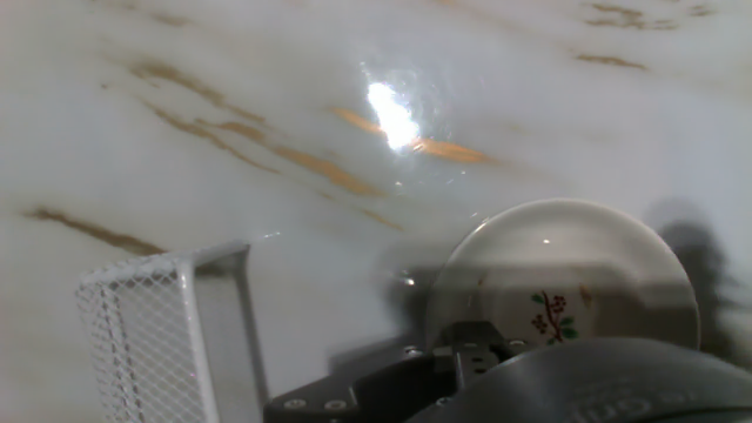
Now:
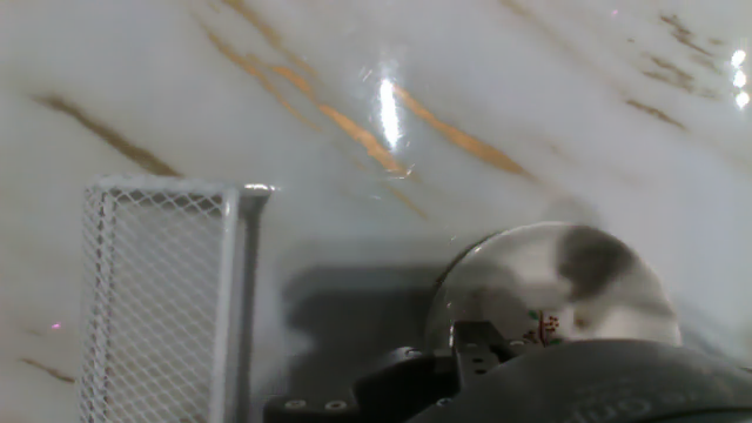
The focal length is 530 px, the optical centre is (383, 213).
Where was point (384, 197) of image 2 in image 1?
[359, 221]
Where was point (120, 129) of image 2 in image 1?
[101, 222]
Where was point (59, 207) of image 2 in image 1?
[67, 307]
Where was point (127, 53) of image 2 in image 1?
[89, 151]
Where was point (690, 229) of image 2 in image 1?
[683, 171]
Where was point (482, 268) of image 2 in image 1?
[470, 264]
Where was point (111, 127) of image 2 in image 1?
[93, 222]
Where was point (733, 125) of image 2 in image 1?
[703, 49]
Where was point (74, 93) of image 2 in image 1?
[54, 200]
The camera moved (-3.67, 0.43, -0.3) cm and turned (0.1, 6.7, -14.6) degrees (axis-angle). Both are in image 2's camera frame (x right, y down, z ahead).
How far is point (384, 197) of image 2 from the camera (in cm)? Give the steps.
In image 1: (359, 221)
Lens distortion: small
With the camera's turn undone = (359, 221) rotated by (-0.1, -6.7, 14.6) degrees = (296, 208)
Shift in x = 296 - 384 = -88 px
Pixels from centre = 296 - 383 = -87 px
Depth = (focal length × move right - pixels from centre × move ahead) / shift = (530 × (-3.67) - (-87) × (-0.3)) / (-88) = (-1945.1 - 26.1) / (-88) = -1971.2 / (-88) = 22.4 cm
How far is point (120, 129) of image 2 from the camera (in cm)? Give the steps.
In image 1: (101, 222)
Lens distortion: small
With the camera's turn undone = (101, 222) rotated by (-0.1, -6.7, 14.6) degrees = (24, 139)
Shift in x = 24 - 120 = -96 px
Pixels from centre = 24 - 383 = -359 px
Depth = (focal length × move right - pixels from centre × move ahead) / shift = (530 × (-3.67) - (-359) × (-0.3)) / (-96) = (-1945.1 - 107.7) / (-96) = -2052.8 / (-96) = 21.4 cm
